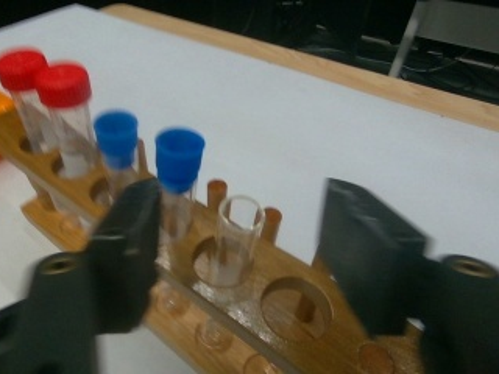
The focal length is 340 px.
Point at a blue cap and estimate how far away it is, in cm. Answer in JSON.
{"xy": [181, 142], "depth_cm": 11.6}
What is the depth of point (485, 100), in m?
1.51
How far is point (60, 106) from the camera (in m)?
0.14
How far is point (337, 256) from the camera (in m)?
0.09
